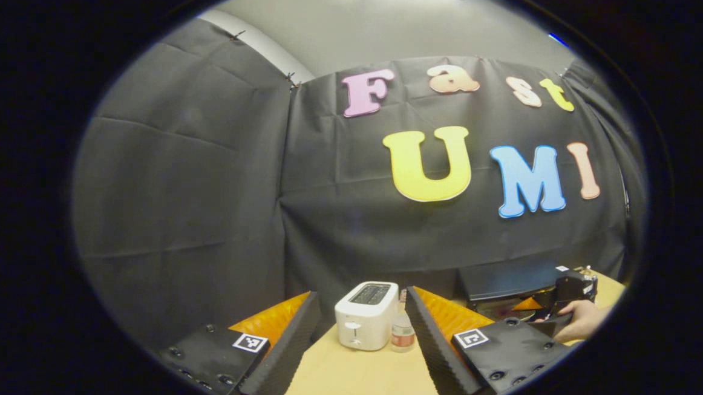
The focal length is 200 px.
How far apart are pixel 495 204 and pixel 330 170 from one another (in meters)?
0.715

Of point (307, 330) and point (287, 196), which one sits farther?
point (287, 196)

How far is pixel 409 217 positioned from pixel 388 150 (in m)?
0.332

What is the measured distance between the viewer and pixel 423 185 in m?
0.694

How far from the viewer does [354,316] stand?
385mm

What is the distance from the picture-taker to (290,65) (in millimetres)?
1776

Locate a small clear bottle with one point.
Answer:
(403, 334)

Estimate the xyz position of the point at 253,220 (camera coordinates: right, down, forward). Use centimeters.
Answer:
(-40.0, 10.3, 71.5)

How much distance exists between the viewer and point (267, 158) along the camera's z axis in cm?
85.0

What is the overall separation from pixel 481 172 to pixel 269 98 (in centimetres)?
116.3

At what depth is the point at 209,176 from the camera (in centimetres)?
57.1

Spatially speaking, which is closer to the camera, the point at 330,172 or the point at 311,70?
the point at 330,172

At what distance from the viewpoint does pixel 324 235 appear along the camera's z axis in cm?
80.5

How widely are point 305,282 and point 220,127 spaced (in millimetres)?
878

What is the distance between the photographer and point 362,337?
0.374 metres

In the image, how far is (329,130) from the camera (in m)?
0.943

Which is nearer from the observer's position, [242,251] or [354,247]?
[242,251]

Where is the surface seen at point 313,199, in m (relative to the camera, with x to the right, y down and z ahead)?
(-0.166, 0.008, 0.834)
